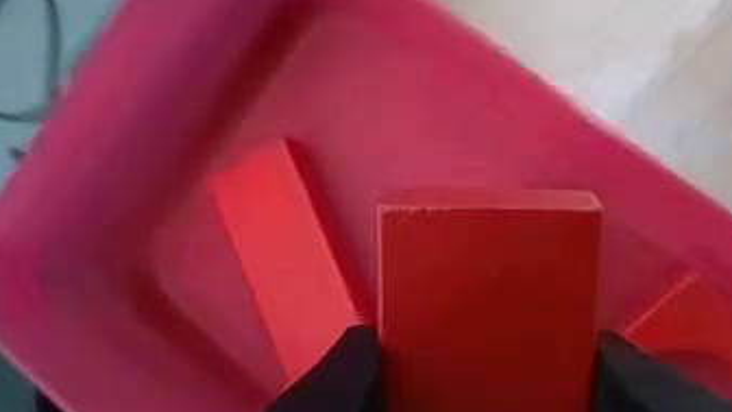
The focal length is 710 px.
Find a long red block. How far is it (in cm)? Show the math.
Position in the image: (264, 197)
Edge pixels: (246, 277), (331, 243)
Size in pixels = √((331 - 246)² + (277 - 243)²) = 92 px
Actual size ≈ 2.8 cm
Depth = focal length · actual size / size in pixels = 710 · 2.8 / 92 = 21.6 cm
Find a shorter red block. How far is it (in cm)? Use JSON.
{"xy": [693, 323], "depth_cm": 18.9}
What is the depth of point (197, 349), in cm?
21.8
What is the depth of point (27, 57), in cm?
124.1
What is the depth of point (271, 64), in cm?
21.4
